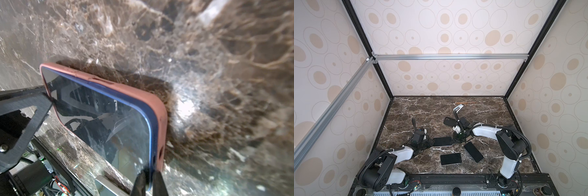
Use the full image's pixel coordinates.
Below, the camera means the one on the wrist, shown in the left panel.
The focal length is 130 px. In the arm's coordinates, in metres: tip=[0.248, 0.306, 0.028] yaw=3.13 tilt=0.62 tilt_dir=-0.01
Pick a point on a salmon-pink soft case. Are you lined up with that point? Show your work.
Salmon-pink soft case: pixel (157, 116)
Going straight down, the gripper lands at: (159, 162)
Error right in the image ≈ 0.004 m
Error up in the image ≈ 0.047 m
Image right, in the arm's axes = (cos(yaw), sin(yaw)) = (cos(3.13), sin(3.13)) = (-1.000, 0.012)
Image up, in the arm's axes = (-sin(yaw), cos(yaw)) = (-0.012, -1.000)
Move = error right × image right + error up × image up = 0.004 × (-1.000, 0.012) + 0.047 × (-0.012, -1.000) = (-0.005, -0.047) m
Target = tip + move = (0.248, 0.306) + (-0.005, -0.047) = (0.243, 0.259) m
Length of the move = √((-0.005)² + (-0.047)²) = 0.047 m
Lined up (within 0.02 m)? 0.047 ≥ 0.02, so no
